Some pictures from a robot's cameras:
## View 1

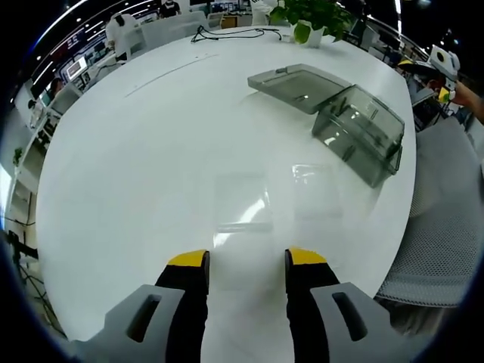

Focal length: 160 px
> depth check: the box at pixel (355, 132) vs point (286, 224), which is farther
box at pixel (355, 132)
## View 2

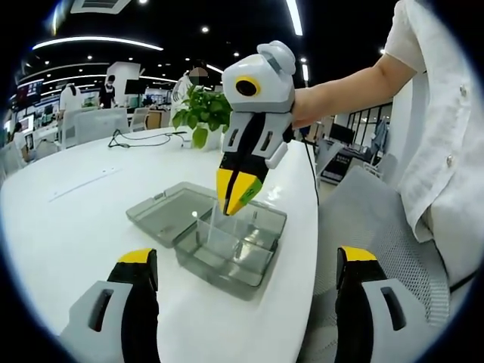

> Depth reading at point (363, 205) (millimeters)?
246
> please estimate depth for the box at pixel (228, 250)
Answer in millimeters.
225
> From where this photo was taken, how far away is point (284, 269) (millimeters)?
211
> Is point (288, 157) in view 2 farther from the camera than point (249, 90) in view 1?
Yes
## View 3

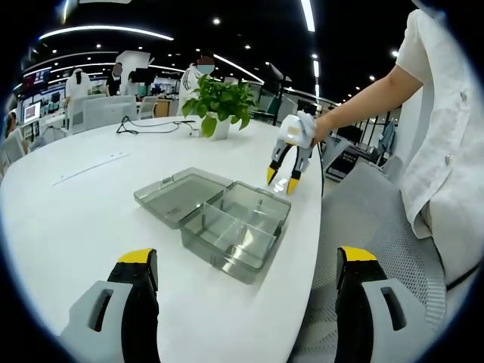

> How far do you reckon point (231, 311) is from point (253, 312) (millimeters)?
25
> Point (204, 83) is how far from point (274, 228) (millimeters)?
678
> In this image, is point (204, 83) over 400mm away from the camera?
Yes
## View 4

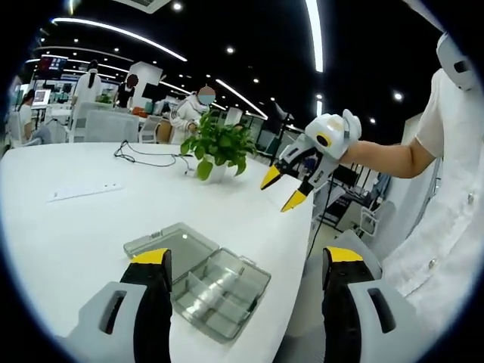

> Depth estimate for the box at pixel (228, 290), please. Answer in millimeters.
242
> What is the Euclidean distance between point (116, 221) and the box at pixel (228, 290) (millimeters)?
291
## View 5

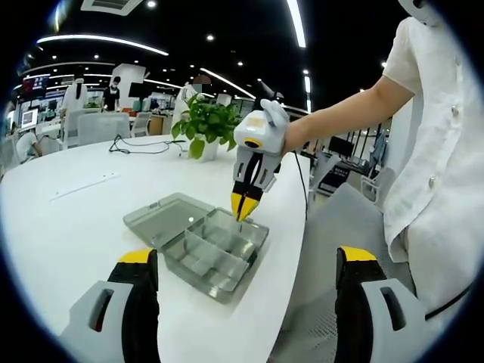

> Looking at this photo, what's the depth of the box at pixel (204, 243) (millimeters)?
215
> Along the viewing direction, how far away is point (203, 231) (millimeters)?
280
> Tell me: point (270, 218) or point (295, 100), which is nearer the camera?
point (270, 218)
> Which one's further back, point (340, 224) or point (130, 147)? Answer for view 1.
point (130, 147)
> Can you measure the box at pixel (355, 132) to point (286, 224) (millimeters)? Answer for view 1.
184
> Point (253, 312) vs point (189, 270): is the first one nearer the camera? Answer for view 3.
Yes
